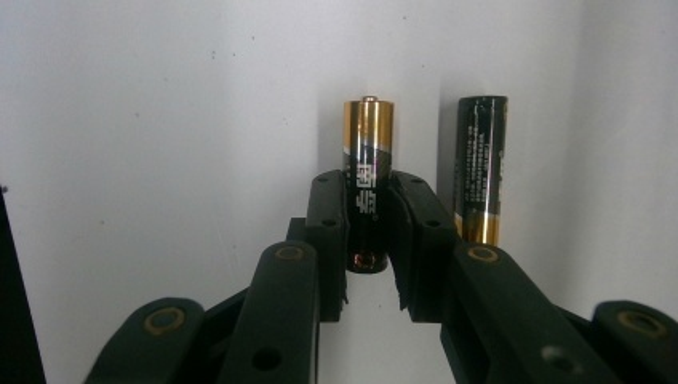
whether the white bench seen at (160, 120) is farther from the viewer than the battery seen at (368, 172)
Yes
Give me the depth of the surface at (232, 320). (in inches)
~2.6 in
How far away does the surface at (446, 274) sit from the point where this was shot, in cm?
~7.3 cm
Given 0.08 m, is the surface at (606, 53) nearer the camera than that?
No
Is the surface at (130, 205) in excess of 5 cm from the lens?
Yes
